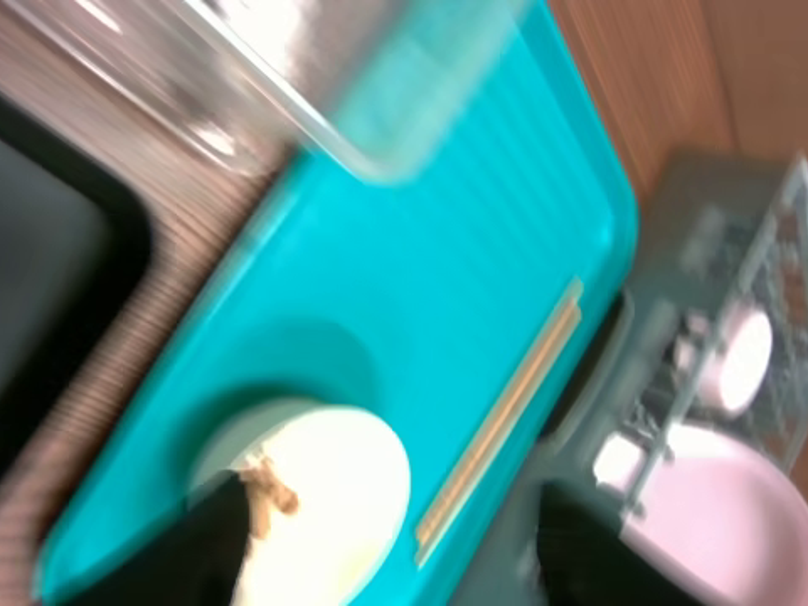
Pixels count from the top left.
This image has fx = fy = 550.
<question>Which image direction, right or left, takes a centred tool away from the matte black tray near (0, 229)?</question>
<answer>right</answer>
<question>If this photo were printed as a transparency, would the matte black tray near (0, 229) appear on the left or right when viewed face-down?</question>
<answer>right</answer>
